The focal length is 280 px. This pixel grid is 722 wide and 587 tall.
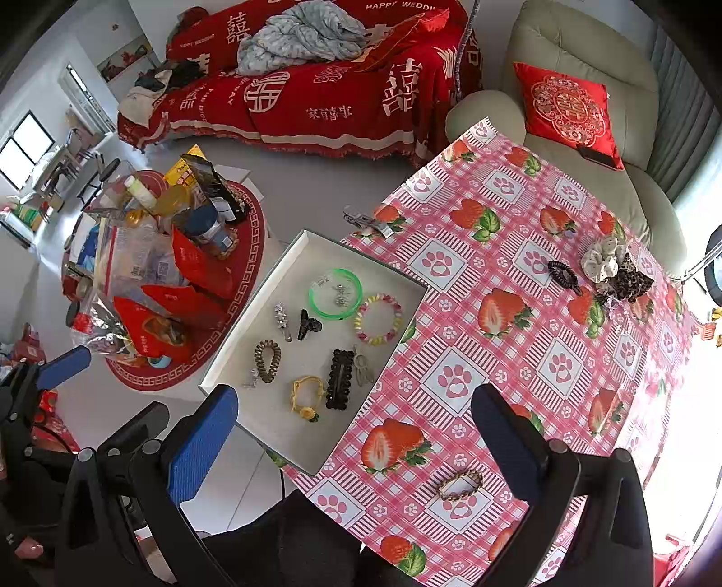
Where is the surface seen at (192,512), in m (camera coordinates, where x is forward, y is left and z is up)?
(0.772, 0.670, -0.848)

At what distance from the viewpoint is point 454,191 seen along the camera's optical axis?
17.96 inches

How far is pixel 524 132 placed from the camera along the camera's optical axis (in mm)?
661

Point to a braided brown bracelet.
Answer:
(460, 483)

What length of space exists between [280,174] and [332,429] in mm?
1302

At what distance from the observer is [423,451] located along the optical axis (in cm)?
31.8

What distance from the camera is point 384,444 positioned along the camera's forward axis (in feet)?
1.081

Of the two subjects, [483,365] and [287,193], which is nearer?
[483,365]

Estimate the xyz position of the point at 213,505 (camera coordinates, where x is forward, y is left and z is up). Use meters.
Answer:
(0.786, 0.551, -0.775)

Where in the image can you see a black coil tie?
(562,273)

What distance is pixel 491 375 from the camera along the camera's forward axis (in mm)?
339

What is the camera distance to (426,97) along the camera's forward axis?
72.8 cm

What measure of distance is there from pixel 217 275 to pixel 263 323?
1.010ft

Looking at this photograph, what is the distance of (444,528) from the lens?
0.894 ft

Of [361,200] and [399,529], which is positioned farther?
[361,200]

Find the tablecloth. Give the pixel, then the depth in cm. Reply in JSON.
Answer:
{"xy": [564, 325], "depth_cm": 34.4}

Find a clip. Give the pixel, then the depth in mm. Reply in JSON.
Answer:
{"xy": [365, 223], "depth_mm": 461}

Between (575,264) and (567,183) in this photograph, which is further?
(567,183)

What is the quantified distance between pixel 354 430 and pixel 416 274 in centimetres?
24.0

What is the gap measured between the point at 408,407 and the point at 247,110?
1487mm

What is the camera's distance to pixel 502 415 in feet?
0.271
